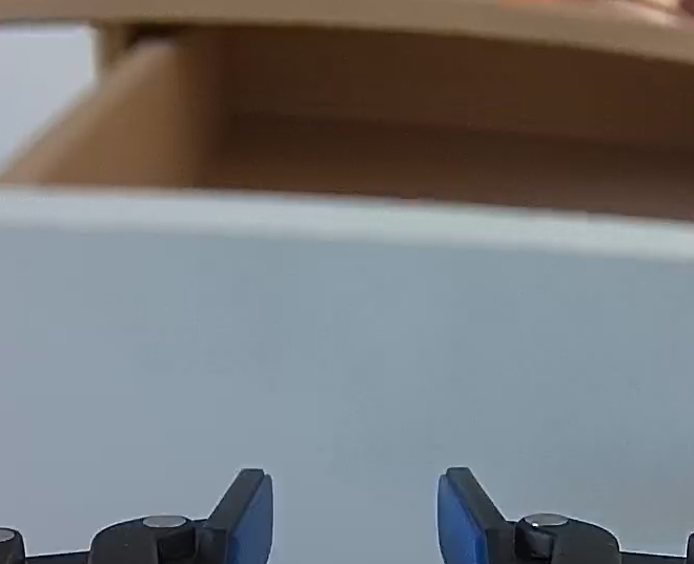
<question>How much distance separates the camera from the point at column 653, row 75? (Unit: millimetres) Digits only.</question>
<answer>546</answer>
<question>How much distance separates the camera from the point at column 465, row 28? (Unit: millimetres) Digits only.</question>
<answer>350</answer>
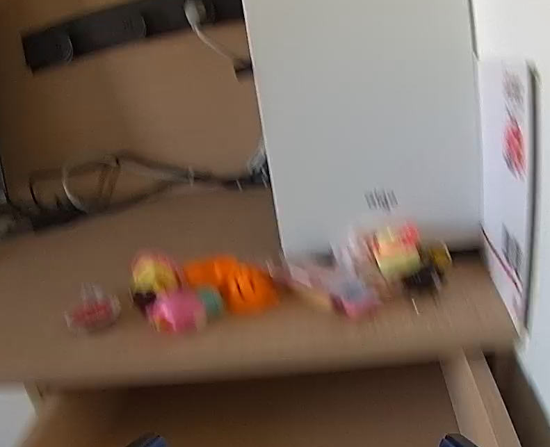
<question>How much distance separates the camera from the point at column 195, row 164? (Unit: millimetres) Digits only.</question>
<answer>948</answer>
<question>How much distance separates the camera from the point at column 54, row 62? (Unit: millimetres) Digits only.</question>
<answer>884</answer>
